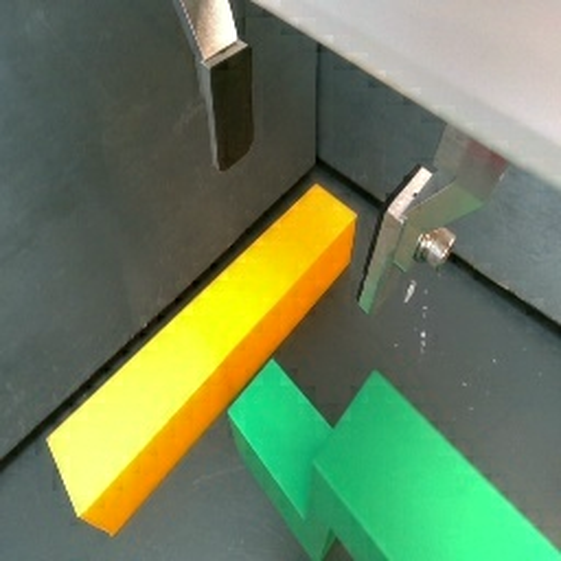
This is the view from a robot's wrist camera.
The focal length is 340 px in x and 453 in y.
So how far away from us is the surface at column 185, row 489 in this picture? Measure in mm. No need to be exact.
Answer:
187 millimetres
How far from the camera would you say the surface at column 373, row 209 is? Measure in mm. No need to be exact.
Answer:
289 millimetres
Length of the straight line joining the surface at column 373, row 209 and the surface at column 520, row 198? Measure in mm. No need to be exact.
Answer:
102 millimetres
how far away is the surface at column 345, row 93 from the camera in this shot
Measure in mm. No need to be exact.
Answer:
297 millimetres
